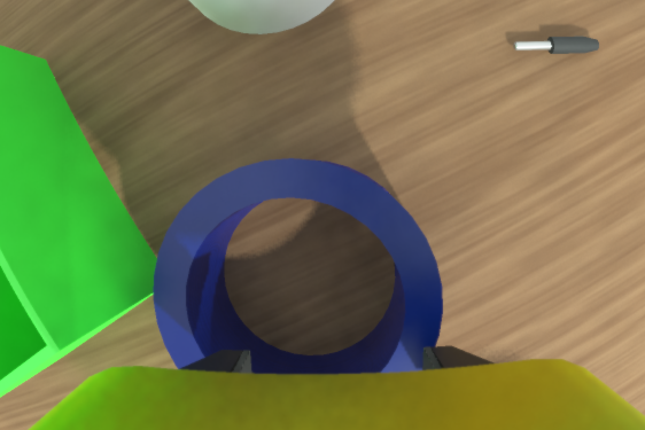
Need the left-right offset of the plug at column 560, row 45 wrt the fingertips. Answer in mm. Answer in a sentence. Centering the tool tip on the plug at column 560, row 45 calls for a sideways translation of 99 mm to the right.
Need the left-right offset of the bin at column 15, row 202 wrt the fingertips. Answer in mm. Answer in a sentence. Centering the tool tip on the bin at column 15, row 202 calls for a sideways translation of 109 mm to the left.
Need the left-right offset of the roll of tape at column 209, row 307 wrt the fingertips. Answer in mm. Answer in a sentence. Centering the tool tip on the roll of tape at column 209, row 307 calls for a sideways translation of 51 mm to the left.
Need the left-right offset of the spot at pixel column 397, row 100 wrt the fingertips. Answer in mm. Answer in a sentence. Centering the tool tip on the spot at pixel column 397, row 100 calls for a sideways translation of 26 mm to the right.
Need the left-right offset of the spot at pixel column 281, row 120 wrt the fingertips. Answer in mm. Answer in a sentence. Centering the tool tip on the spot at pixel column 281, row 120 calls for a sideways translation of 23 mm to the left.
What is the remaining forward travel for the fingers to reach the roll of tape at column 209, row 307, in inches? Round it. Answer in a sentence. The forward offset of the roll of tape at column 209, row 307 from the gripper's fingertips along the gripper's axis is 1 in.
